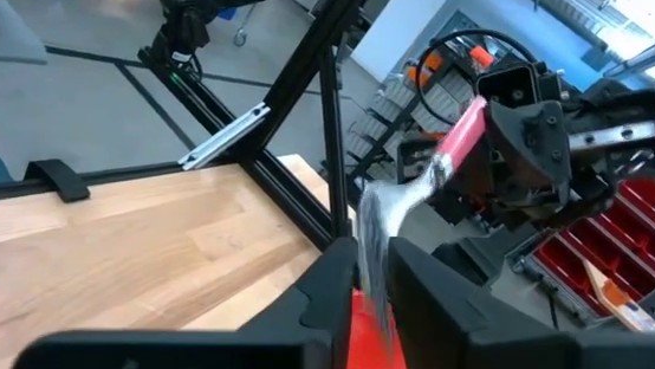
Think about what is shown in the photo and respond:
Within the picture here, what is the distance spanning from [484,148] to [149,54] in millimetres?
623

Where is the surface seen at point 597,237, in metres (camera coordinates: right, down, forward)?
(2.517, 0.490, 3.503)

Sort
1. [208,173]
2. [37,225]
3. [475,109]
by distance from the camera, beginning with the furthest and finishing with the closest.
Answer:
[208,173] → [37,225] → [475,109]

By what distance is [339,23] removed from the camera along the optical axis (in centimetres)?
51.6

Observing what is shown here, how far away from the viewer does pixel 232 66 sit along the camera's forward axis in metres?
3.364

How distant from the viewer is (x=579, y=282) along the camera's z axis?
143.46 inches

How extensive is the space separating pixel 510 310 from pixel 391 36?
5058mm

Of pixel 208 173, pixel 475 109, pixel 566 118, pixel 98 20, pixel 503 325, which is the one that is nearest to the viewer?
pixel 503 325

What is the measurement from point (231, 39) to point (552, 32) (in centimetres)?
343.1

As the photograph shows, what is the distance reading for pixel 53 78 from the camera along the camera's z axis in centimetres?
188.0

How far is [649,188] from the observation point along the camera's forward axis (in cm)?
338.0

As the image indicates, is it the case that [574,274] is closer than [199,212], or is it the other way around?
[199,212]

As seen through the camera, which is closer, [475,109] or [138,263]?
[475,109]

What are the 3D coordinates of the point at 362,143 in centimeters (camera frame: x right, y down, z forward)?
(26.2, -30.5, 287.2)

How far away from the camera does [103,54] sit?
7.595 feet

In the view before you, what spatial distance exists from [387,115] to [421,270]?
2793 millimetres

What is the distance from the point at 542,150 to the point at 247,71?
11.464ft

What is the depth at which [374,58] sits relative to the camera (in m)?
4.869

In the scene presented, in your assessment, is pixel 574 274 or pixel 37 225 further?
pixel 574 274

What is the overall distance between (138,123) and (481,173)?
2.089 m

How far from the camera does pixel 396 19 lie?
15.359ft

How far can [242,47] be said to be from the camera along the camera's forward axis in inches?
150.14

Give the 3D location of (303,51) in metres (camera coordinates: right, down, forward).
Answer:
(-0.034, -0.187, 0.539)
